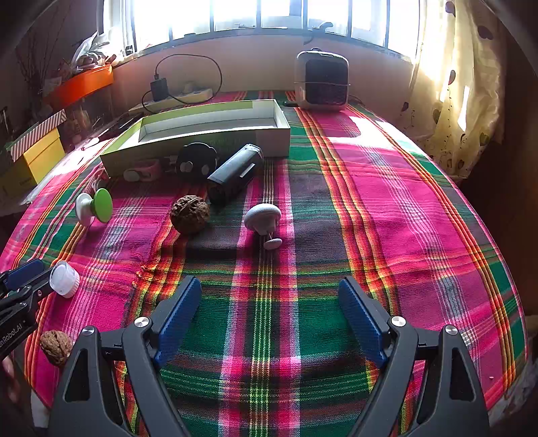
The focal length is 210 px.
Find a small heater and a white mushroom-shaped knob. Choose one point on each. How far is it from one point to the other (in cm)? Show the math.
Small heater: at (322, 73), depth ≈ 31.2 cm
White mushroom-shaped knob: at (262, 217), depth ≈ 13.4 cm
Gap in the image plane ≈ 31.0 cm
Depth gap = 31.2 - 13.4 = 17.8 cm
Distance = sqrt(gap in the image plane^2 + depth gap^2) = sqrt(31.0^2 + 17.8^2) = 35.7 cm
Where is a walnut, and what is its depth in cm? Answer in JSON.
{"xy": [189, 213], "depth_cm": 13.7}
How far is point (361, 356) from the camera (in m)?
0.086
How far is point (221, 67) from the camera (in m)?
0.483
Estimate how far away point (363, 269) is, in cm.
12.6
